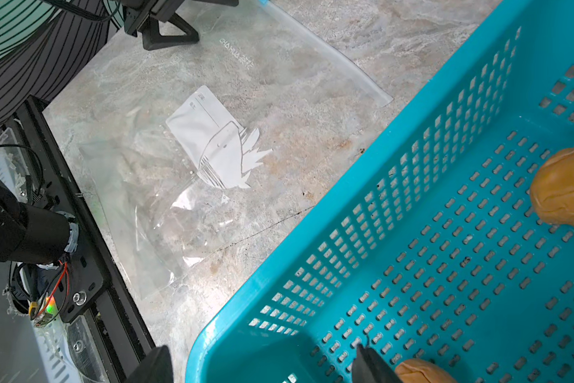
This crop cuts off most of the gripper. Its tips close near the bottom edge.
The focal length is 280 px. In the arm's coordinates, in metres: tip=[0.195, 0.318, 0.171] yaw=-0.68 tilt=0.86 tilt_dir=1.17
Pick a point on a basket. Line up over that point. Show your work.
Basket: pixel (422, 265)
Spot straight below the gripper: (323, 336)
Gap right in the picture: about 0.087 m
Gap up in the picture: about 0.053 m
Picture right, in the arm's axes = (cos(yaw), sin(yaw)) = (cos(-0.68), sin(-0.68)) = (0.778, -0.629)
Picture up, in the arm's axes = (-sin(yaw), cos(yaw)) = (0.629, 0.778)
Move = gap right * picture right + gap up * picture up = 0.087 * (0.778, -0.629) + 0.053 * (0.629, 0.778) = (0.101, -0.013) m
New position = tip + move = (0.195, 0.318) + (0.101, -0.013) = (0.296, 0.305) m
Length of the move = sqrt(0.101^2 + (-0.013)^2) = 0.102 m
Lined up to begin with (within 0.02 m)? 0.102 >= 0.02, so no
